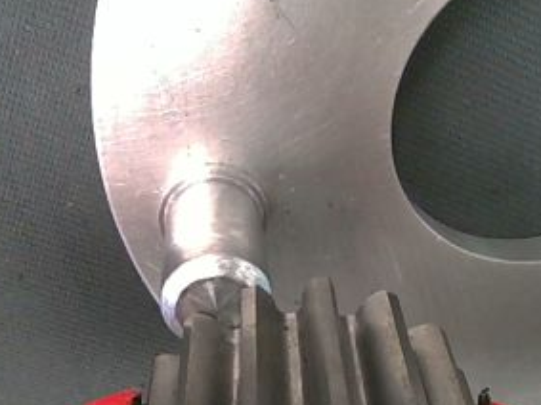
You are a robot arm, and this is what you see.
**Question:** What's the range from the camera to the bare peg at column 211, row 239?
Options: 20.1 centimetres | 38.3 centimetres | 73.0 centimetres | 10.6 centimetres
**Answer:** 10.6 centimetres

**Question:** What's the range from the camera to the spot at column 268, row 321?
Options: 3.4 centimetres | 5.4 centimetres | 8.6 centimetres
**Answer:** 8.6 centimetres

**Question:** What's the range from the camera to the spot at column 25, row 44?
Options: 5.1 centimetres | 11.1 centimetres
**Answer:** 11.1 centimetres

